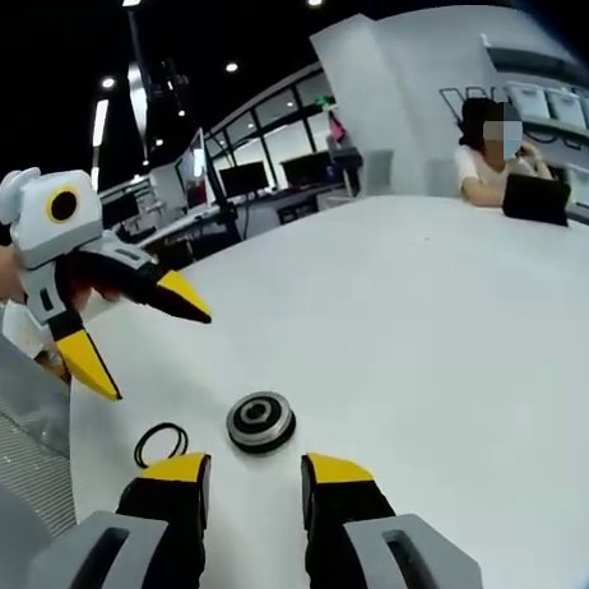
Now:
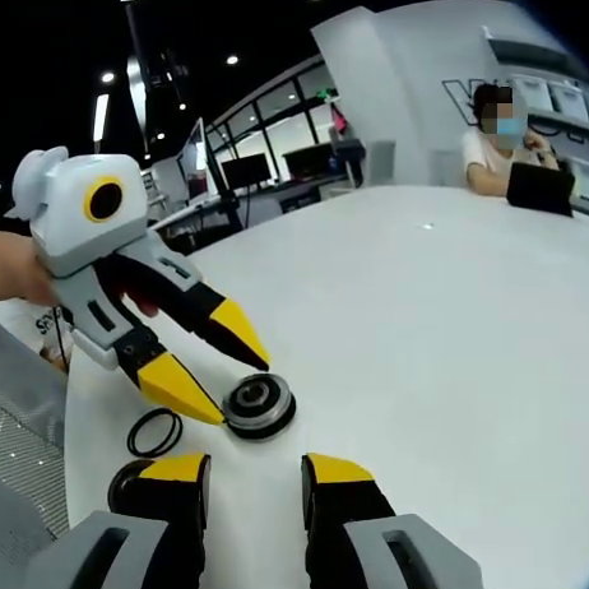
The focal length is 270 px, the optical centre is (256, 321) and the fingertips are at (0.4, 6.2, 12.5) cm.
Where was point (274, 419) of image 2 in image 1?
[276, 436]
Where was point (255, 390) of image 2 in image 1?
[258, 408]
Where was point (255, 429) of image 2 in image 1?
[258, 444]
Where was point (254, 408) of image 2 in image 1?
[257, 425]
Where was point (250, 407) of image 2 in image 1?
[253, 424]
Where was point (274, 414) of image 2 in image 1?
[276, 431]
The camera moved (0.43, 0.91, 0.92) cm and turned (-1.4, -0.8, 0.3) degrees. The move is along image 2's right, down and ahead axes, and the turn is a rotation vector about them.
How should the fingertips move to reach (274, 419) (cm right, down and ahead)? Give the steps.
Match in image 1: (276, 436)
Lens distortion: small
Corrected for the turn = (276, 436) rotated by (1.4, 0.8, -0.3) degrees = (280, 428)
Shift in y = 428 - 419 = 9 px, too small to triangulate
Depth by eye ≈ 14.1 cm
Right of the camera ≈ 1.0 cm
Down from the camera ≈ 5.4 cm
Offset = (right, down, depth) - fingertips = (1.0, 5.4, 14.1) - (0.4, 6.2, 12.5) = (0.6, -0.8, 1.6) cm
Is that point where the fingertips would close? no
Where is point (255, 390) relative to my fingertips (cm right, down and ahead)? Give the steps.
Match in image 1: (258, 408)
Lens distortion: too large to triangulate
Depth by eye ≈ 15.9 cm
Right of the camera = (x - centre x) · depth / focal length = (255 - 256) · 15.9 / 270 = -0.1 cm
Down from the camera = (y - centre y) · depth / focal length = (390 - 321) · 15.9 / 270 = 4.1 cm
Offset = (right, down, depth) - fingertips = (-0.1, 4.1, 15.9) - (0.4, 6.2, 12.5) = (-0.5, -2.1, 3.4) cm
Is that point where the fingertips would close? no
